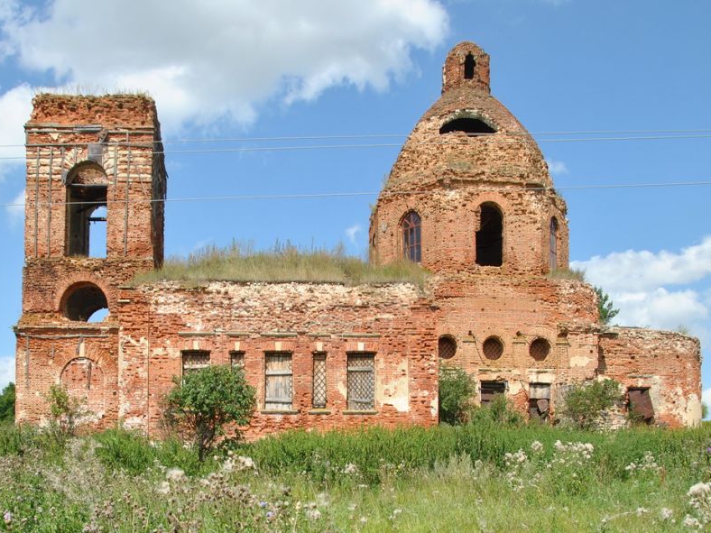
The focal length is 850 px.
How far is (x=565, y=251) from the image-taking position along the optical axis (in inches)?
1195

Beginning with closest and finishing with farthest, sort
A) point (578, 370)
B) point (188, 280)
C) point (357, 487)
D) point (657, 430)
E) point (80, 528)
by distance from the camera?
point (80, 528)
point (357, 487)
point (657, 430)
point (188, 280)
point (578, 370)

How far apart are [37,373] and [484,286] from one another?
45.4ft

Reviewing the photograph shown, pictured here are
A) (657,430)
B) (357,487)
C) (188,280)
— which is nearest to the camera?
(357,487)

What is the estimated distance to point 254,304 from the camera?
21.5 meters

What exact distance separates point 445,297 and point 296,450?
499 inches

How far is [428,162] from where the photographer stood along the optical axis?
29839 millimetres

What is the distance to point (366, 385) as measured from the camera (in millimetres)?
21248

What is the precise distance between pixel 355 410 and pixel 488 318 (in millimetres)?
7828

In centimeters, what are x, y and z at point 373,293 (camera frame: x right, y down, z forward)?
(47, 69, 2161)

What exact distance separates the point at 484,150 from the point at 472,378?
8.22m

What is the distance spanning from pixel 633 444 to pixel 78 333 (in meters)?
15.5

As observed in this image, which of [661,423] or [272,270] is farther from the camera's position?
[661,423]

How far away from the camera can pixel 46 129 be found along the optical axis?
25.8 metres

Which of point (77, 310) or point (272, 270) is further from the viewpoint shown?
point (77, 310)

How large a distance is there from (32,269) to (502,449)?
51.0ft

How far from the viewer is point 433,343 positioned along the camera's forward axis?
21.2 metres

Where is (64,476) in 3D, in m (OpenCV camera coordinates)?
(-3.43, 2.48, 10.09)

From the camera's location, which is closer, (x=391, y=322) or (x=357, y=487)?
(x=357, y=487)

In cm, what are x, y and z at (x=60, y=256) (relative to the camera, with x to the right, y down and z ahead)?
(-870, -29, 2529)

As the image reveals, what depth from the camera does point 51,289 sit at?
2490cm

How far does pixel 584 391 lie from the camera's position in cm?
2549

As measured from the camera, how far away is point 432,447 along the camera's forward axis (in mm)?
15848
